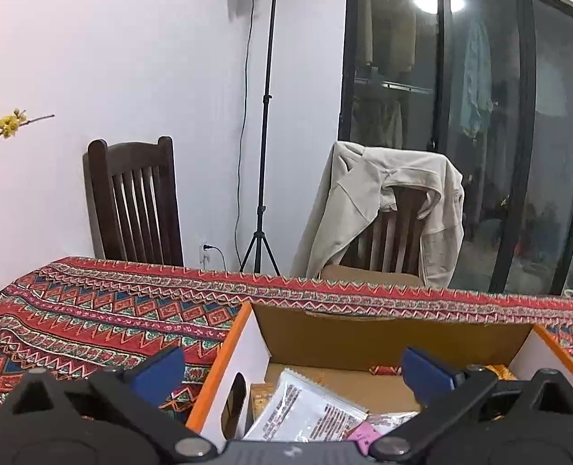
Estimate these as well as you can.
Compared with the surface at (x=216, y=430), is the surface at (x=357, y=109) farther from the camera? Yes
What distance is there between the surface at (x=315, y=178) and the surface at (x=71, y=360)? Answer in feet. Somewhere around 5 ft.
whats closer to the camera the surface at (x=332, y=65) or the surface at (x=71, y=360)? It looks like the surface at (x=71, y=360) is nearer.
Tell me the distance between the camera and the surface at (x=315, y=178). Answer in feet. The surface at (x=315, y=178) sits about 6 ft away.
